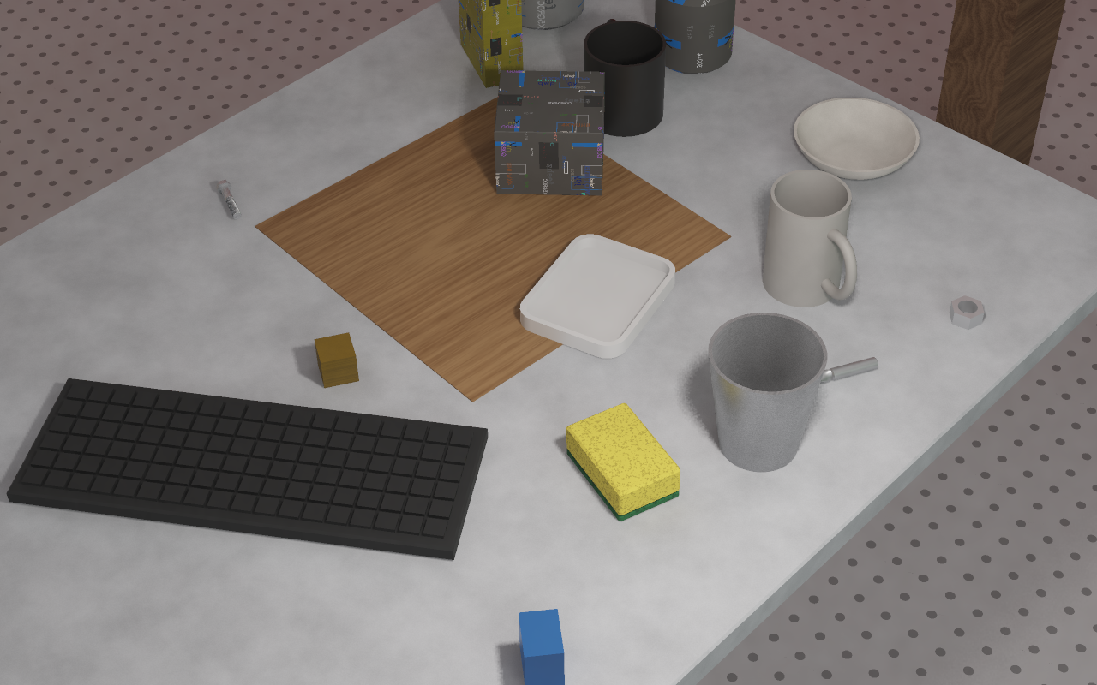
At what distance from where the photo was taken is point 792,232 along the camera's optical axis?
1462 millimetres

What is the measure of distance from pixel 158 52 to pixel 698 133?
174.9cm

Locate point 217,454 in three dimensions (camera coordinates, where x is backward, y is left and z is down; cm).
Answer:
(-137.4, 26.3, 8.9)

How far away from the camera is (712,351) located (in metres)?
1.333

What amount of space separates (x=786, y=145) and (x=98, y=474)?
28.79 inches

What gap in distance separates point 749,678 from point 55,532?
1073 mm

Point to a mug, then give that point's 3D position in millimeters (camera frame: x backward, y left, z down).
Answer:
[808, 241], at (-1463, -220, -85)

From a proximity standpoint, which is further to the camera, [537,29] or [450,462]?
[537,29]

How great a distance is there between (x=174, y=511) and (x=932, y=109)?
2018 mm

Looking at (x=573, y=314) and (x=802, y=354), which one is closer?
(x=802, y=354)

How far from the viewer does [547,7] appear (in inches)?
71.27

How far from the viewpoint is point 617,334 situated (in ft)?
4.877

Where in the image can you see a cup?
(764, 366)

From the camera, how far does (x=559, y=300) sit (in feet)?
4.982

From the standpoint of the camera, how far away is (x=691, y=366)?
1.463m

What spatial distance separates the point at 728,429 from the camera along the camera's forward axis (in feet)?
4.436

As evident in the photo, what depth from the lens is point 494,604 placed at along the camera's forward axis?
1283mm

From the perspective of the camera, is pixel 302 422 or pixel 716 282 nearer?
pixel 302 422

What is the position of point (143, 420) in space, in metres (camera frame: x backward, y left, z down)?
(-1.401, 0.328, 0.064)
